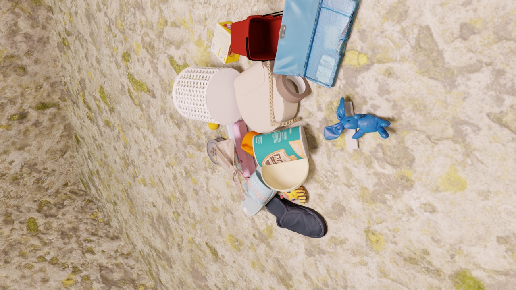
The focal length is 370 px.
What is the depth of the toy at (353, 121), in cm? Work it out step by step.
Edge pixels: (325, 127), (388, 127)
Real size ≈ 15.6 cm
Size in the image = 388 − 325 = 63 px
Depth = focal length × real size / size in the image = 370 × 15.6 / 63 = 91.6 cm
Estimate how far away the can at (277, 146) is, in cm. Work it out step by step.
Edge pixels: (253, 151), (307, 141)
Real size ≈ 16.2 cm
Size in the image = √((307 − 253)² + (151 − 141)²) = 55 px
Depth = focal length × real size / size in the image = 370 × 16.2 / 55 = 109.0 cm
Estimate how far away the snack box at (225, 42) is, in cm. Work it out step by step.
Edge pixels: (218, 22), (228, 63)
Real size ≈ 13.6 cm
Size in the image = √((228 − 218)² + (63 − 22)²) = 42 px
Depth = focal length × real size / size in the image = 370 × 13.6 / 42 = 119.8 cm
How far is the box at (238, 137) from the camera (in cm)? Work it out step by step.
Edge pixels: (236, 122), (248, 177)
Real size ≈ 20.6 cm
Size in the image = √((248 − 236)² + (177 − 122)²) = 56 px
Depth = focal length × real size / size in the image = 370 × 20.6 / 56 = 136.1 cm
